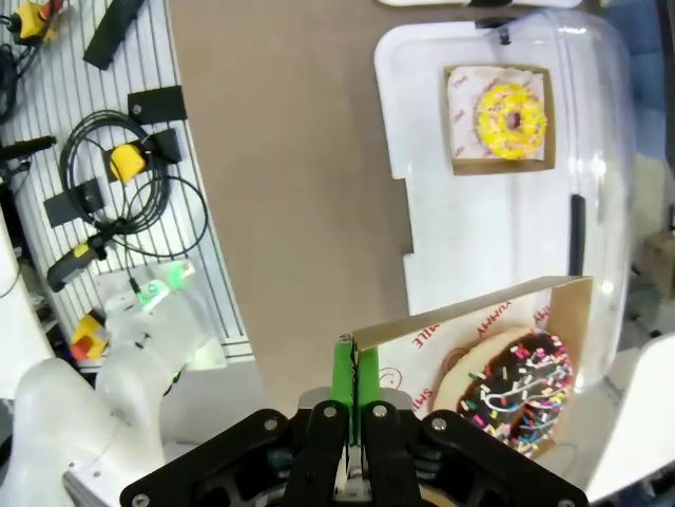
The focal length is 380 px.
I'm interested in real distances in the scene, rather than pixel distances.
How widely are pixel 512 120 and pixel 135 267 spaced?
66.8cm

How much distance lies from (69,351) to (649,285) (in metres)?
1.824

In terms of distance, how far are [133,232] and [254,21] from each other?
0.435 metres

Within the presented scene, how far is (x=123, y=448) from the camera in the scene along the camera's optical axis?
1.287 ft

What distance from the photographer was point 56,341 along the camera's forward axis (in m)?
0.710

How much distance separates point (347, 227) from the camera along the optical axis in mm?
491

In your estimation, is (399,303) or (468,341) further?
(399,303)

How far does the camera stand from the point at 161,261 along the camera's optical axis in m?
0.659

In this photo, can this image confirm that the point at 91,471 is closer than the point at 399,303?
Yes

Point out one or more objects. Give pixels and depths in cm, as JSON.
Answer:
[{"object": "sprinkle donut", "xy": [522, 386], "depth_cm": 16.6}]

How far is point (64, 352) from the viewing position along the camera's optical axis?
740 millimetres

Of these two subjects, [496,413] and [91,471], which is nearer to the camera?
[496,413]

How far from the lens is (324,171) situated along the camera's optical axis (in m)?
0.465

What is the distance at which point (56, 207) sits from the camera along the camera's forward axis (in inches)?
23.72

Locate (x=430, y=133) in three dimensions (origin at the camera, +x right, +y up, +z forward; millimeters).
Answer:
(112, 157, 440)

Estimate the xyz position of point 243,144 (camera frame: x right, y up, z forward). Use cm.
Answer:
(-11.9, 14.7, 45.1)

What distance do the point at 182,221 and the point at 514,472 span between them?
25.85 inches

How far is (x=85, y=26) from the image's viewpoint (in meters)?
0.493
